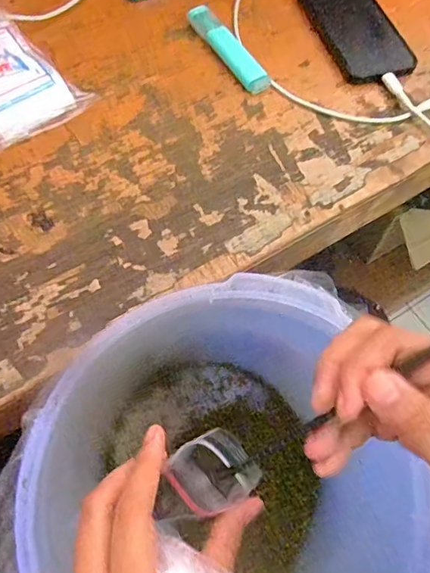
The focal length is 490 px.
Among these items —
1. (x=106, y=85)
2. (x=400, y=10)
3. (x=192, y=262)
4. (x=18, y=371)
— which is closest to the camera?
(x=18, y=371)

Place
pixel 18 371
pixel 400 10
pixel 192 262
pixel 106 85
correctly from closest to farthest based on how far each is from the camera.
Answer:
pixel 18 371, pixel 192 262, pixel 106 85, pixel 400 10

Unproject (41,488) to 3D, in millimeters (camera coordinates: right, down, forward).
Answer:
(-100, 116, 285)

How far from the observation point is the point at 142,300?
1.172ft

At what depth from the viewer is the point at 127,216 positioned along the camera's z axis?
38.9 cm

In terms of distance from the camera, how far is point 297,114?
17.28 inches

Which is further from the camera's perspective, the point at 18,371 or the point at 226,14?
the point at 226,14

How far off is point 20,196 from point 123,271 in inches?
4.33

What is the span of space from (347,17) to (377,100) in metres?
0.11

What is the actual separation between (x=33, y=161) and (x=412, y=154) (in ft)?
1.07

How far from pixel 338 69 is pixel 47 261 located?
0.32m

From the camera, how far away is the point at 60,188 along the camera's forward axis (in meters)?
0.40

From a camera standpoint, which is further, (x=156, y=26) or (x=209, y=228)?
(x=156, y=26)

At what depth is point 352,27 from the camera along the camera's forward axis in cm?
48.2

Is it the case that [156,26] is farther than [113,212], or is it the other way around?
[156,26]

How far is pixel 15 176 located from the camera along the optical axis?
15.83 inches

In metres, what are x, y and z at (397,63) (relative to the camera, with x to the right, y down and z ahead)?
(0.174, -0.213, 0.460)

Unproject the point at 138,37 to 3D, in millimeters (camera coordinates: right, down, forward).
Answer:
(-75, -245, 476)

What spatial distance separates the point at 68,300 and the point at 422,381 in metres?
0.25

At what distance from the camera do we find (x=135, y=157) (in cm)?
41.4

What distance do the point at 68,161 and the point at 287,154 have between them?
0.19 m

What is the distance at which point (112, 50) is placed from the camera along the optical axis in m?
0.47

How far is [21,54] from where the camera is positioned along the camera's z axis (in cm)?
43.2
